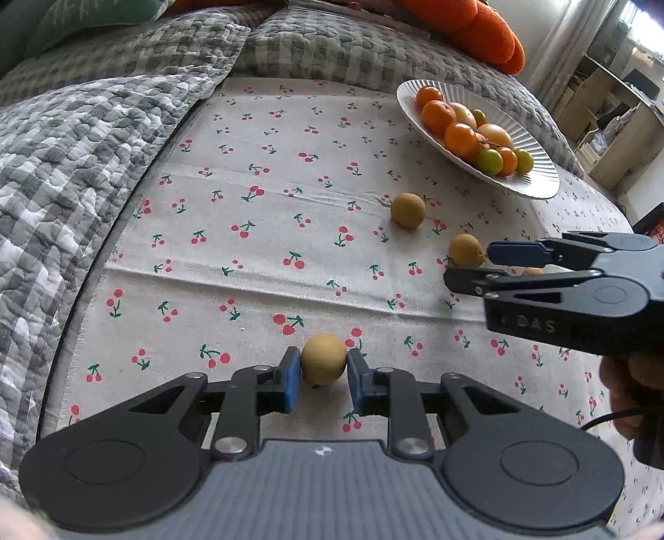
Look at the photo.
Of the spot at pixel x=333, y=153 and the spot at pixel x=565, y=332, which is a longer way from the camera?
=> spot at pixel x=333, y=153
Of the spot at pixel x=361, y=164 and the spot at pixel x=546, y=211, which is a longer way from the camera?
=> spot at pixel x=546, y=211
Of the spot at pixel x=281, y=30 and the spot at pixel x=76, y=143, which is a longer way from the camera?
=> spot at pixel x=281, y=30
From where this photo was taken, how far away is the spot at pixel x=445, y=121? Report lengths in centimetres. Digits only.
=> 25.9
